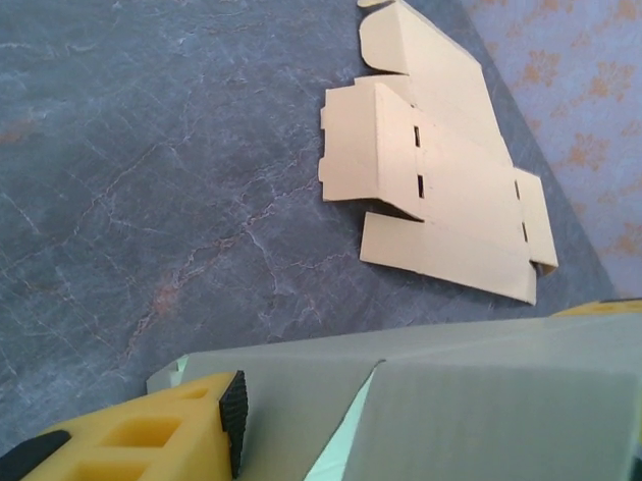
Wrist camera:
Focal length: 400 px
Measure how far the blanks at (x=453, y=191) and point (x=345, y=465) are from each other.
(A) 163 millimeters (B) 282 millimeters (C) 55 millimeters (D) 94 millimeters
B
Guess how far the blanks at (x=453, y=191) is from the lens.
(A) 642 millimeters (B) 326 millimeters (C) 166 millimeters (D) 1262 millimeters
B
How far does point (x=282, y=259) sit from point (x=501, y=179)?
(A) 160 millimeters (B) 250 millimeters
B
Which has the larger distance to the camera, point (x=282, y=259) or point (x=345, y=465)?
(A) point (x=282, y=259) (B) point (x=345, y=465)
A
Distance of point (x=206, y=345) from the lens?
(A) 194 millimeters (B) 118 millimeters (C) 522 millimeters (D) 319 millimeters
A
